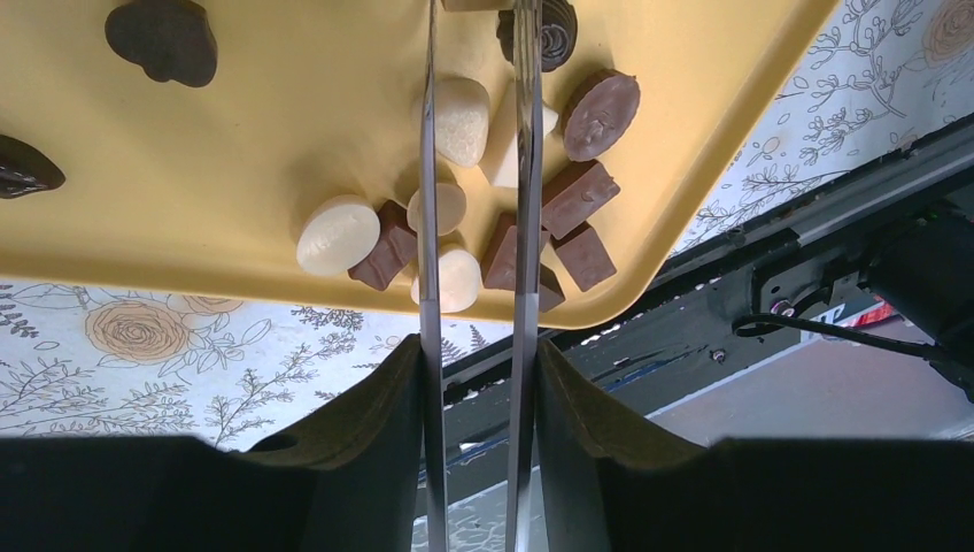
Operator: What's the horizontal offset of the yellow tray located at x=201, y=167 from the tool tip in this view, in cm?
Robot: left 10.3 cm
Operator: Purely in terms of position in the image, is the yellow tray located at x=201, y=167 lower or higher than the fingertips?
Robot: higher
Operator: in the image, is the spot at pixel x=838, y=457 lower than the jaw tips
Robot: yes
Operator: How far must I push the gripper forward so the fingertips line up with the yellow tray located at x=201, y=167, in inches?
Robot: 2.6 in
